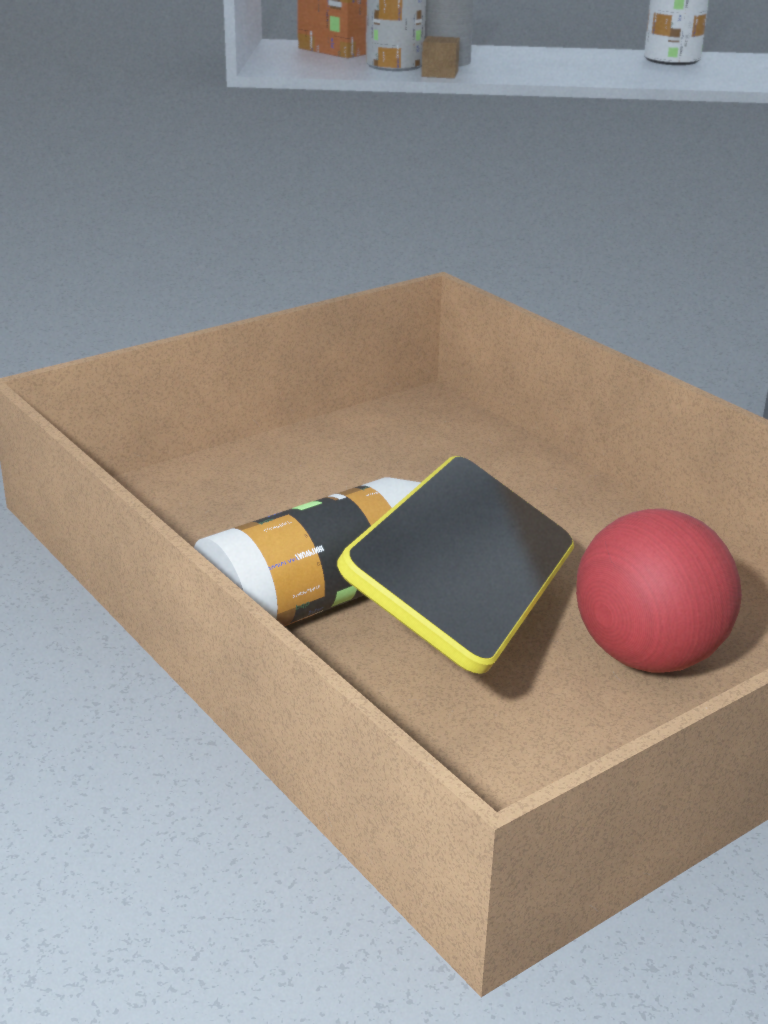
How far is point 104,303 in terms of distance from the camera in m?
0.982

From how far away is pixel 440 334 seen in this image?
2.782 feet

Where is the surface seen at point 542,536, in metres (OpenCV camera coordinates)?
(0.076, 0.012, 0.634)

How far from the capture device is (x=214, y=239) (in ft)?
3.657

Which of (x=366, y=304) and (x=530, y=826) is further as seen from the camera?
(x=366, y=304)

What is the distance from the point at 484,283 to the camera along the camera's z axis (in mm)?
1035

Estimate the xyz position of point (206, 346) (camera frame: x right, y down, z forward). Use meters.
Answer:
(-0.100, -0.093, 0.744)

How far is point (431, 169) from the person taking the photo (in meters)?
1.315

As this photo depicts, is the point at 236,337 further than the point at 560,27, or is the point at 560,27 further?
the point at 560,27

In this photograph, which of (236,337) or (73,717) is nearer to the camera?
(73,717)

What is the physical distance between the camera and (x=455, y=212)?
1.193 metres

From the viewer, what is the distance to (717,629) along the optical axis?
56.0 cm

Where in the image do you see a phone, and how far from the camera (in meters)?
(459, 562), 0.571 meters

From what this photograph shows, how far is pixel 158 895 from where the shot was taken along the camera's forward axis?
1.562 feet

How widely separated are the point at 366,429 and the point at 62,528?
21.8 centimetres

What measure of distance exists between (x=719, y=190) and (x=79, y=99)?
755 millimetres

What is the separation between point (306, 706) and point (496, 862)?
4.12 inches

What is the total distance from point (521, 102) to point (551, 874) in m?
1.300
